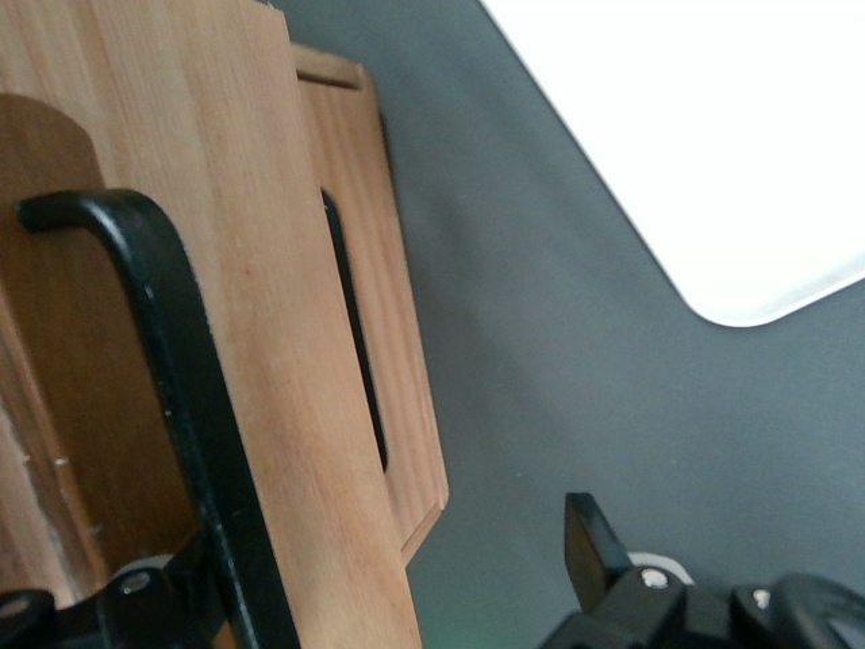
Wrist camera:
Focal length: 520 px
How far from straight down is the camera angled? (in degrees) 31
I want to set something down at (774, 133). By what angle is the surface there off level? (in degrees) 2
